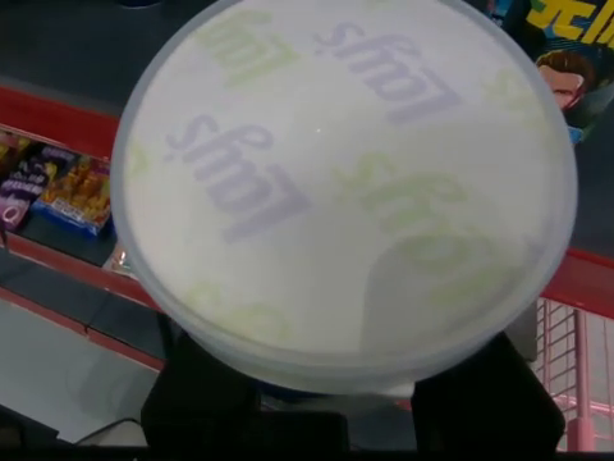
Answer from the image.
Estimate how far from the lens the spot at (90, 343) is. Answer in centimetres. 112.8
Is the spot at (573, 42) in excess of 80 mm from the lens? Yes
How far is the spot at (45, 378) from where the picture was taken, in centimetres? 109.5
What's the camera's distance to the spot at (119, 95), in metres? 0.335
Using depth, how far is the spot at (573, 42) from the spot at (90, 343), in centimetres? 124.5
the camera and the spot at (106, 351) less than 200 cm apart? Yes
